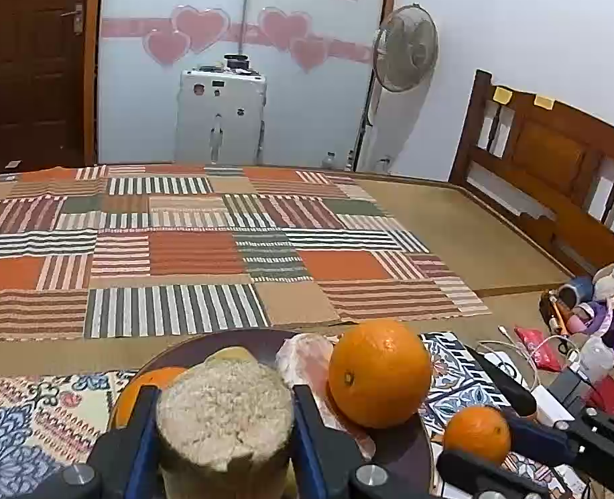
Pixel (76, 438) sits 0.2 metres from the camera.
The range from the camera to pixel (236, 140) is 1.7 metres.
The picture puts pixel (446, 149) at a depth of 1.8 metres.
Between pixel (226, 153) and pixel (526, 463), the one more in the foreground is pixel (526, 463).
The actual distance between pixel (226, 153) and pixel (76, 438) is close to 1.6 metres.
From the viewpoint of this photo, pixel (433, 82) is 1.8 metres away.
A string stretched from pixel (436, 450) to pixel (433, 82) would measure 1.9 metres.
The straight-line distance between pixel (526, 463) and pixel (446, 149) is 1.7 metres.
